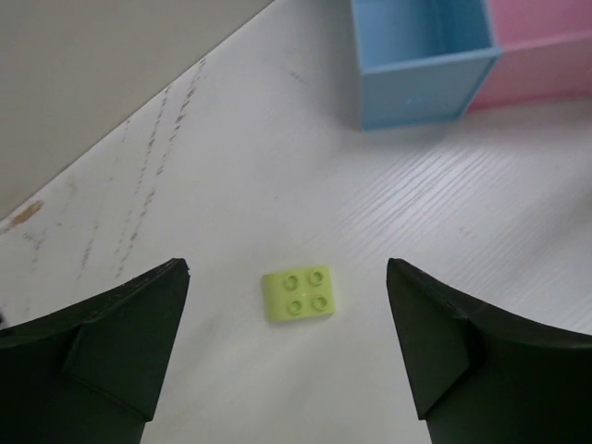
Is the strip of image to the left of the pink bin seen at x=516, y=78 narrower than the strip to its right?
no

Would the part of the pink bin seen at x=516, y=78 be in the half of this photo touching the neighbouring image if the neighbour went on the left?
no

